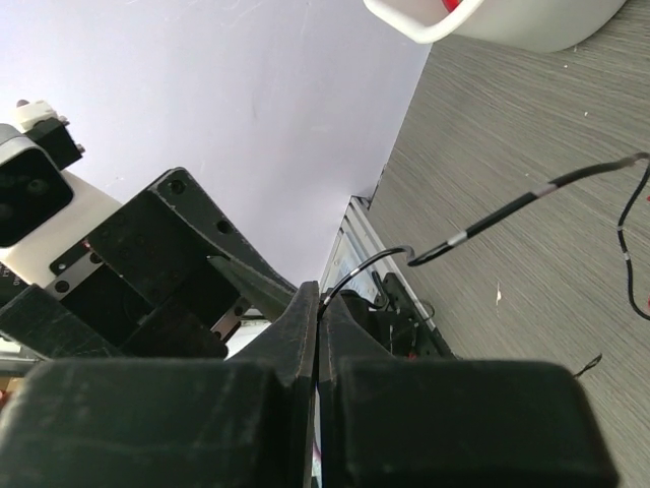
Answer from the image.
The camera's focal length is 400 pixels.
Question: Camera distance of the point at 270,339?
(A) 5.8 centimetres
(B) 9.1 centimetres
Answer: B

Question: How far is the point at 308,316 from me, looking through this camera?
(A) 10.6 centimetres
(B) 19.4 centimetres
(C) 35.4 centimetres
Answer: A

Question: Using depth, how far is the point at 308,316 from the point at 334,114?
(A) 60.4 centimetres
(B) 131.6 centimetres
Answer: A

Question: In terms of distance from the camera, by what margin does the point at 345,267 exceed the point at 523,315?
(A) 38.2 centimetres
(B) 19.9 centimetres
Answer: A

